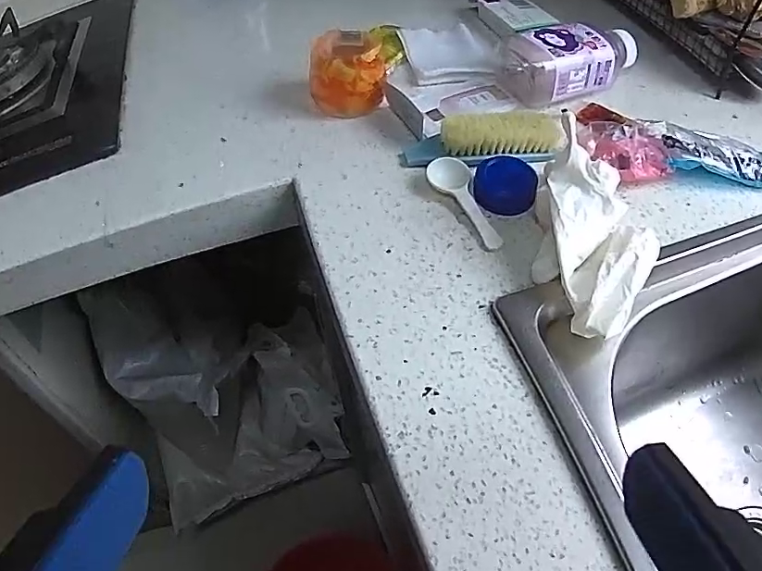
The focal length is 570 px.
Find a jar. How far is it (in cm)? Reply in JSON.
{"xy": [349, 65], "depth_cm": 41.3}
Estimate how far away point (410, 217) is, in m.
0.38
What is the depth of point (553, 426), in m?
0.28
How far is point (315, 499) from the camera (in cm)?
105.4
